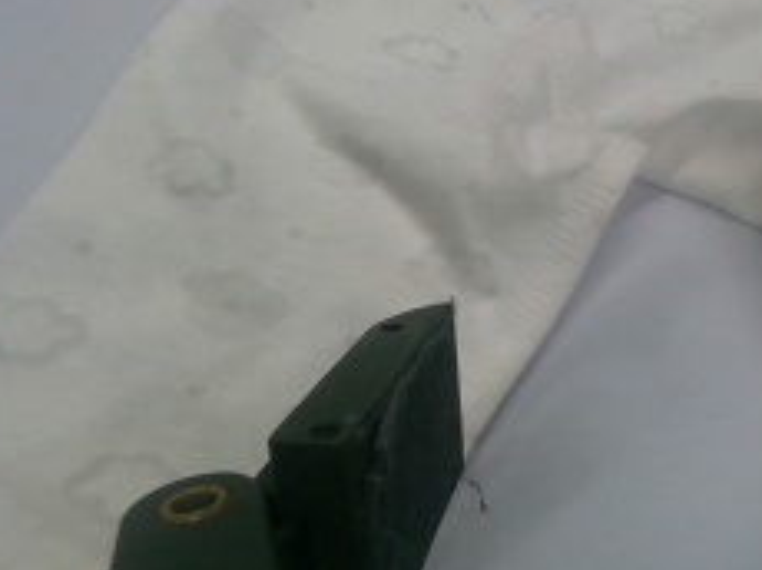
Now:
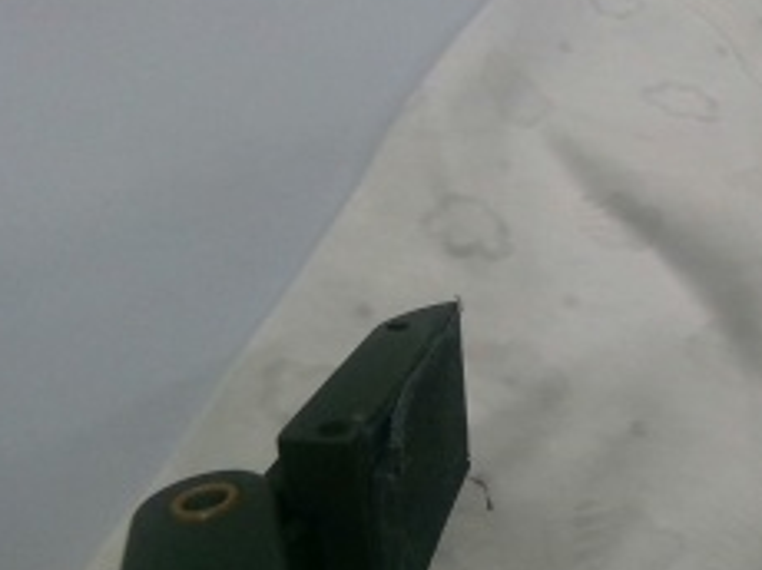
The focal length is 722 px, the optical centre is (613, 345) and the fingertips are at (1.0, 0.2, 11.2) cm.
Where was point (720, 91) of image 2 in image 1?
[461, 42]
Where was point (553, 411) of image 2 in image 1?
[270, 329]
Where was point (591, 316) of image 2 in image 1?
[314, 245]
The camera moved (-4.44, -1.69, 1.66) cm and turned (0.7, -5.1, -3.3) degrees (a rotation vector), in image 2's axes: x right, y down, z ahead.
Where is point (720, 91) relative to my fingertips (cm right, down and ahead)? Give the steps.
Same point in image 1: (461, 42)
Lens distortion: small
Corrected for the turn = (461, 42) rotated by (-0.7, 5.1, 3.3) degrees = (545, 50)
Disparity in x = 545 - 720 = -175 px
Pixels from centre = 545 - 613 = -68 px
Depth = (focal length × move right - pixels from centre × move ahead) / disparity = (722 × (-4.44) - (-68) × 1.66) / (-175) = (-3205.68 - (-112.88)) / (-175) = -3092.8 / (-175) = 17.7 cm
Right of the camera = (x - centre x) × depth / focal length = (720 - 613) × 17.7 / 722 = 2.6 cm
Down from the camera = (y - centre y) × depth / focal length = (91 - 345) × 17.7 / 722 = -6.2 cm
From the fingertips = (right, down, depth) - fingertips = (2.6, -6.2, 17.7) - (1.0, 0.2, 11.2) = (1.6, -6.4, 6.5) cm
Between the fingers? no
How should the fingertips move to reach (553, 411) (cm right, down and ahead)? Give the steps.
Same point in image 1: (270, 329)
Lens distortion: small
Corrected for the turn = (270, 329) rotated by (-0.7, 5.1, 3.3) degrees = (347, 321)
Disparity in x = 347 - 553 = -206 px
Pixels from centre = 347 - 613 = -266 px
Depth = (focal length × move right - pixels from centre × move ahead) / disparity = (722 × (-4.44) - (-266) × 1.66) / (-206) = (-3205.68 - (-441.56)) / (-206) = -2764.12 / (-206) = 13.4 cm
Right of the camera = (x - centre x) × depth / focal length = (553 - 613) × 13.4 / 722 = -1.1 cm
Down from the camera = (y - centre y) × depth / focal length = (411 - 345) × 13.4 / 722 = 1.2 cm
From the fingertips = (right, down, depth) - fingertips = (-1.1, 1.2, 13.4) - (1.0, 0.2, 11.2) = (-2.1, 1.0, 2.2) cm
Between the fingers? no
